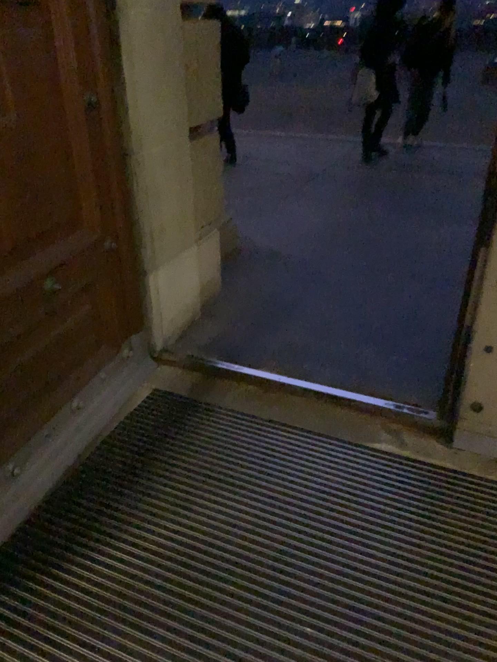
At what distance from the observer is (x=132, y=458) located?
2152 millimetres

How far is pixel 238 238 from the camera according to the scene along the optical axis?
14.3ft

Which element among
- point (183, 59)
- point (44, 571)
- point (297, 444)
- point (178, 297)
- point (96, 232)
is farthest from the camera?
point (178, 297)

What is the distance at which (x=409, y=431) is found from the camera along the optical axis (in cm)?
224

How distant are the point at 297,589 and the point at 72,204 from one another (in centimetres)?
145

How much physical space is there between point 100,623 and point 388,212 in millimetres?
4153

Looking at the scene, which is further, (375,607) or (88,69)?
(88,69)

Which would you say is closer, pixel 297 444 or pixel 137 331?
pixel 297 444

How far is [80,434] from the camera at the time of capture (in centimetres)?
213

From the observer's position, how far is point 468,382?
2059 millimetres

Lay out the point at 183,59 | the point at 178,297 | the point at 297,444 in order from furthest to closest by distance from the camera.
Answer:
the point at 178,297 → the point at 183,59 → the point at 297,444

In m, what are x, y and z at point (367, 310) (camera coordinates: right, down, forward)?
(0.70, -0.08, 3.22)

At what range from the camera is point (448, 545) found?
5.81 feet

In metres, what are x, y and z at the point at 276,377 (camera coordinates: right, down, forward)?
(0.14, 0.25, 2.56)

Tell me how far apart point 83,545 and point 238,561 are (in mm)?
505

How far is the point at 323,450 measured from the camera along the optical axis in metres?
2.19

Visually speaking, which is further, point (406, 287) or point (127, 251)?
point (406, 287)

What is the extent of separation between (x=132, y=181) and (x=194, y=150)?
0.57m

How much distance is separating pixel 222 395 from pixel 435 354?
43.1 inches

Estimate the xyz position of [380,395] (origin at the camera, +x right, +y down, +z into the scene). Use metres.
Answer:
(0.58, 0.31, 2.41)

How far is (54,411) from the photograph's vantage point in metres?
1.98

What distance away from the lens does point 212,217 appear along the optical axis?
3.05 m

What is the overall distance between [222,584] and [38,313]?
1032mm
